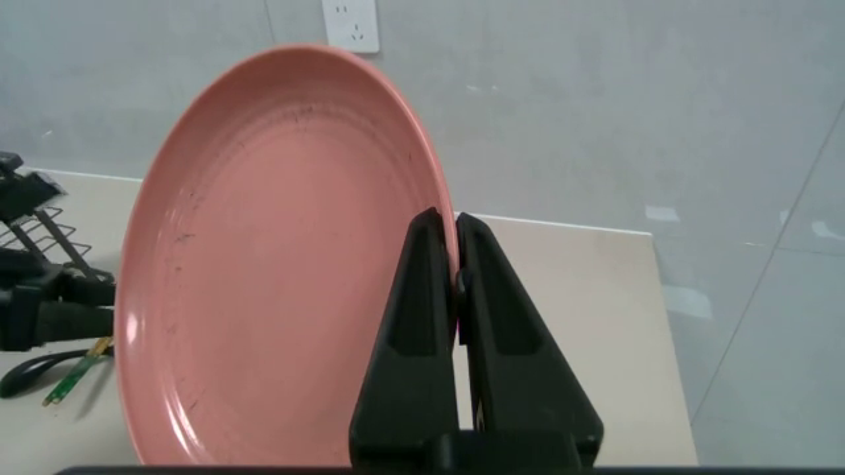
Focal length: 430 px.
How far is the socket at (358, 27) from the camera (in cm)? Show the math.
True size ~ 7.4 cm
Endpoints: (325, 27), (378, 27)
Size in pixels = 378 - 325 = 53 px
Depth = focal length * true size / size in pixels = 430 * 7.4 / 53 = 60.0 cm
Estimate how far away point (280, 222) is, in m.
0.174
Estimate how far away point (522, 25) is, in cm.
55.6
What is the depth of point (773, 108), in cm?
51.0
